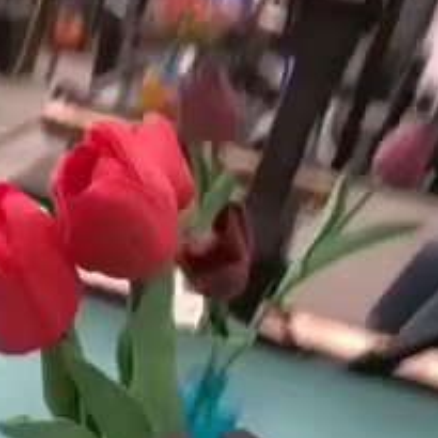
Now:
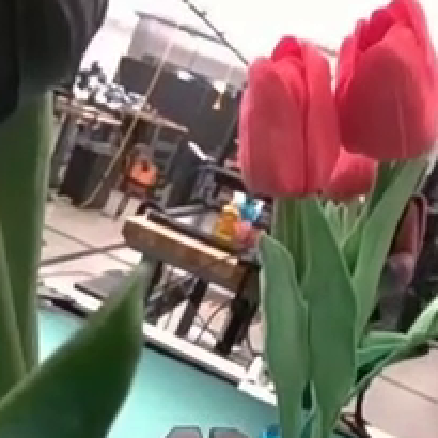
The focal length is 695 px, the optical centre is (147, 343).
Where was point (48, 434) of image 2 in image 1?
moved
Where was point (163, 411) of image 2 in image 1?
hidden
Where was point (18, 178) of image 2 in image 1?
moved
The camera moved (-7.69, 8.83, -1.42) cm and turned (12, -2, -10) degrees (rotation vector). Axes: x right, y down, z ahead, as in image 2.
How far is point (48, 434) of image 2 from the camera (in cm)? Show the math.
Same point in image 1: it moved, so can't triangulate
Depth by eye ≈ 8.1 cm
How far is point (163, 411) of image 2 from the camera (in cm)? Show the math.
Same point in image 1: hidden, so can't triangulate
Depth by eye ≈ 71.2 cm
